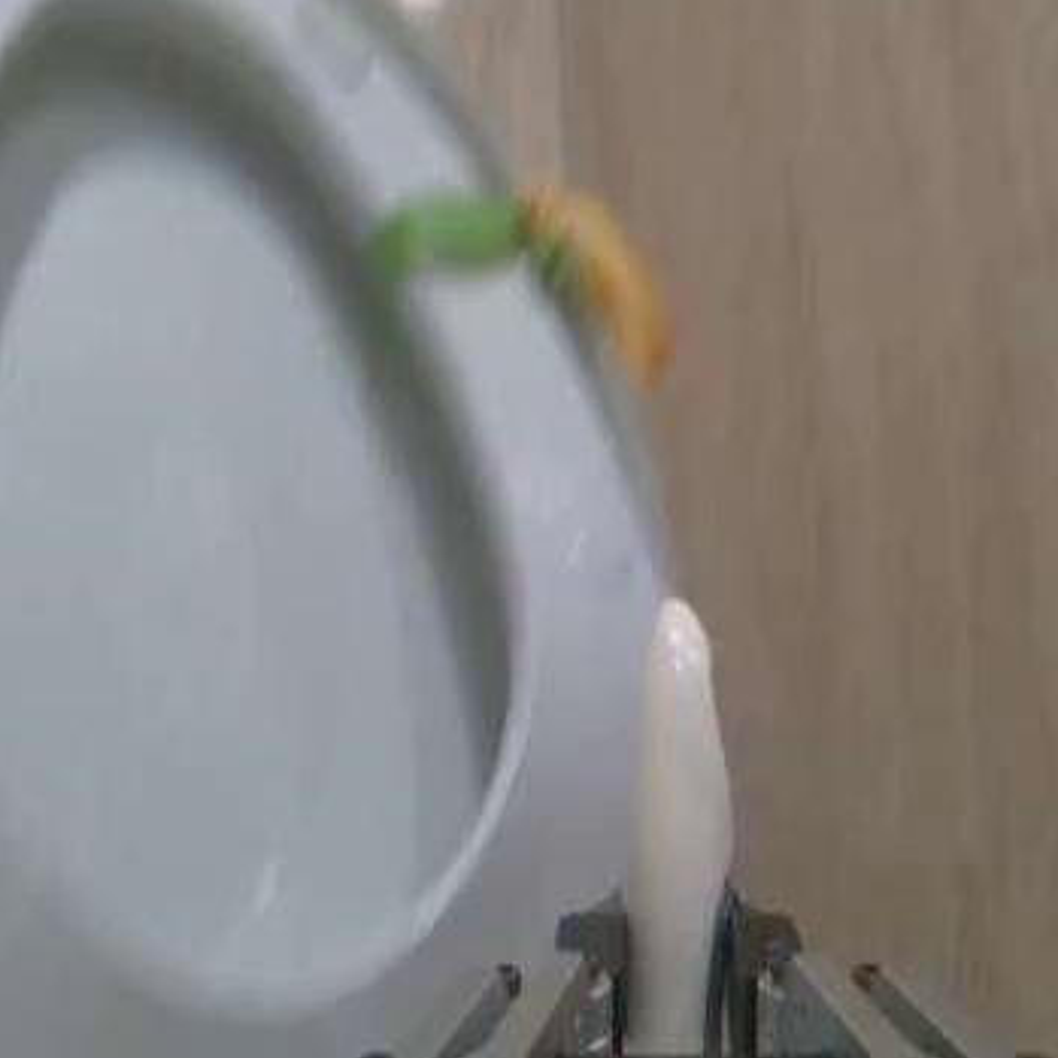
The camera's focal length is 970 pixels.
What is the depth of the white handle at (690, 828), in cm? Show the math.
Physical size: about 1.9 cm
Edges: (634, 824), (730, 832)
Apparent size = sqrt((730 - 634)^2 + (832 - 824)^2) = 96 px
Depth = focal length * physical size / apparent size = 970 * 1.9 / 96 = 19.2 cm
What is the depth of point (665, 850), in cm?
18.9
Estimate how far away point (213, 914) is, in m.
0.34
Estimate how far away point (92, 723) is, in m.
0.32
